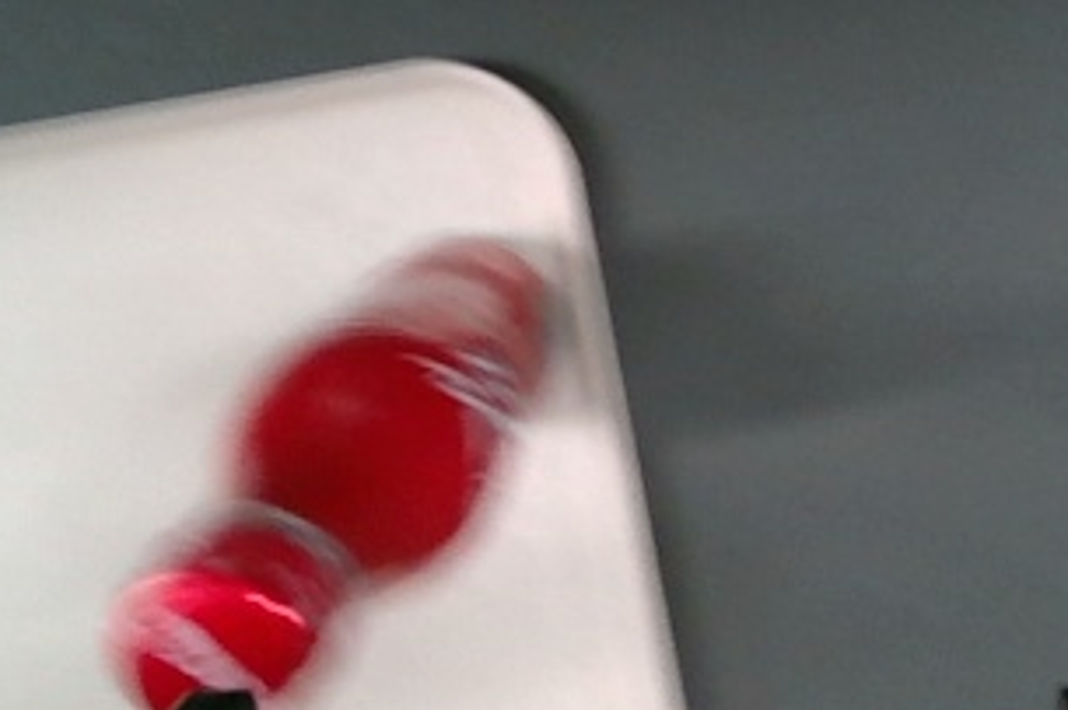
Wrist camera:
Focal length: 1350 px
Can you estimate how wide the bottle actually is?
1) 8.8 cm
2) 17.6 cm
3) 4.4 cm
3

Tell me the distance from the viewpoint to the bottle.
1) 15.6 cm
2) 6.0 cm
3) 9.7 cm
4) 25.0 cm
4

